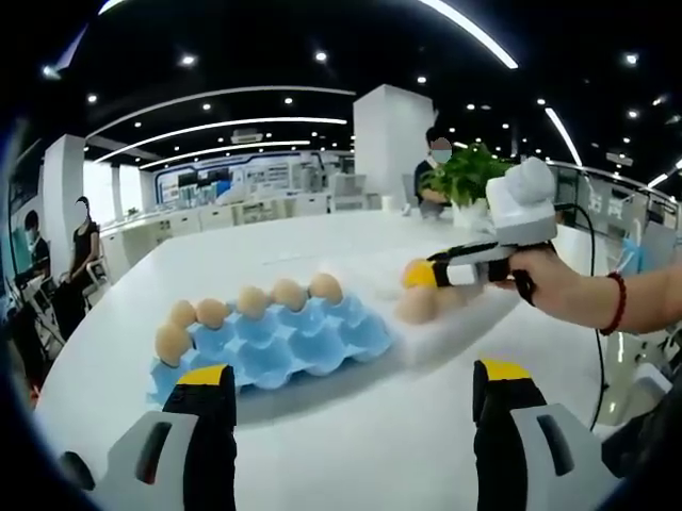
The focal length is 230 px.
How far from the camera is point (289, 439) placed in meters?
0.126

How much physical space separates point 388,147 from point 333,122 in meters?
2.903

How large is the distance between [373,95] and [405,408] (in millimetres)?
4186

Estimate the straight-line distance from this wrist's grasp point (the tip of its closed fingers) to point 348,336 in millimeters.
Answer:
91

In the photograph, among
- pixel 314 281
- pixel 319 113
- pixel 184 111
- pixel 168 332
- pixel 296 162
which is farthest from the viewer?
pixel 296 162

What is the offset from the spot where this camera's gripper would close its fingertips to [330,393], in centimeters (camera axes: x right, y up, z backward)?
(-1.4, -6.6, -5.0)

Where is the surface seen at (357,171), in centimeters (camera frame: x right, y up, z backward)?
(15.4, 166.0, -401.0)

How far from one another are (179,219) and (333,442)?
2.864 meters

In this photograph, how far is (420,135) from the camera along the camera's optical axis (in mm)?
3309

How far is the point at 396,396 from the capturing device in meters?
0.168

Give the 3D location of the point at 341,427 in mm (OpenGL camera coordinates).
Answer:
(-6, -129, -140)

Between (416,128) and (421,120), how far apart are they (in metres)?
0.222

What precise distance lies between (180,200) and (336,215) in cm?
545.3

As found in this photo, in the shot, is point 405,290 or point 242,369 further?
point 405,290

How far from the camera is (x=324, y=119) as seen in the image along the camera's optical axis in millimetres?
4796

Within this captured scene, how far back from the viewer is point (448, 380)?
0.582 ft

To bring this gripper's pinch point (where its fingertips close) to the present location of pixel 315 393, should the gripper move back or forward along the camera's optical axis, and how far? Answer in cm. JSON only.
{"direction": "forward", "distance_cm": 4.9}

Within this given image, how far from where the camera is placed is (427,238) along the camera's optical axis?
66.4 cm

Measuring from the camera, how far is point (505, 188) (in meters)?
0.164

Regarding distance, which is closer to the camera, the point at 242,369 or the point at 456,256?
the point at 242,369

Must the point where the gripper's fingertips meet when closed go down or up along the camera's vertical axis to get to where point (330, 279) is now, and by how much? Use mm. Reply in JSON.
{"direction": "up", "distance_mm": 26}

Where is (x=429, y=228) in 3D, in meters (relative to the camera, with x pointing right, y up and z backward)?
(0.308, 0.123, -0.820)

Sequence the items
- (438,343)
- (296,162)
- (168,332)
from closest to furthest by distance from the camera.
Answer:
(168,332) < (438,343) < (296,162)

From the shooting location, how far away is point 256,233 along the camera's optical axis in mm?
791

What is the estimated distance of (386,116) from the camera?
2995 millimetres

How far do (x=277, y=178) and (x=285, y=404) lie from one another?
21.437 feet
